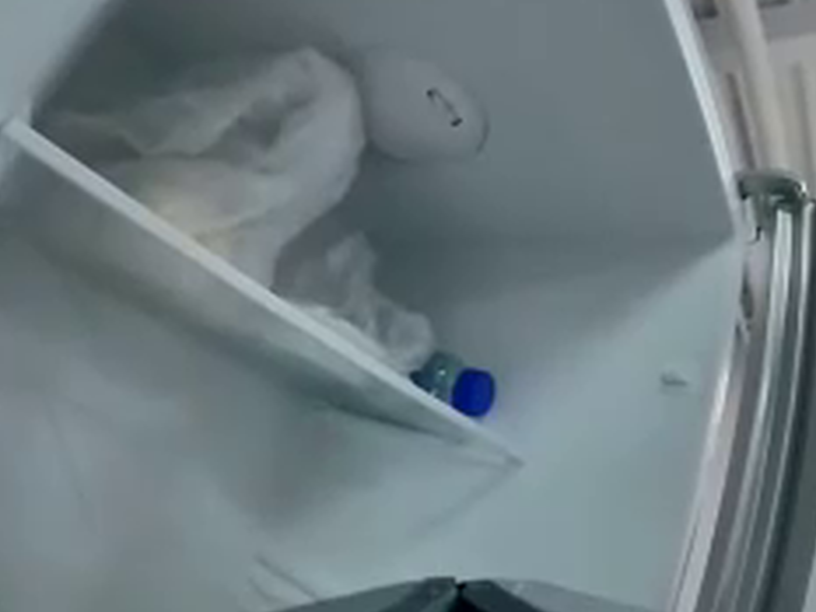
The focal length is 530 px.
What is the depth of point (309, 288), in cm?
38.7
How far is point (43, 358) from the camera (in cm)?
38.6
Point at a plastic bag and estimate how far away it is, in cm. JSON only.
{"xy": [334, 285], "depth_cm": 39.1}
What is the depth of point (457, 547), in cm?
44.6
